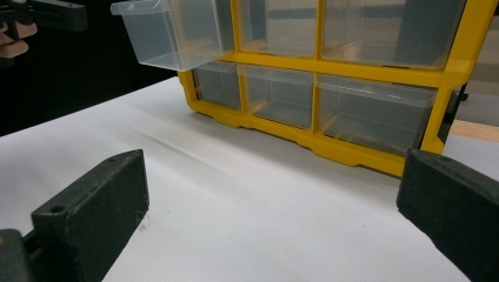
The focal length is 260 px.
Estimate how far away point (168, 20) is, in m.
0.287
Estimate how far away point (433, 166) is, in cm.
7.9
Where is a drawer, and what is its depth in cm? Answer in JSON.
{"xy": [167, 31], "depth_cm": 29.2}
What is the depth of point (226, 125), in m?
0.432
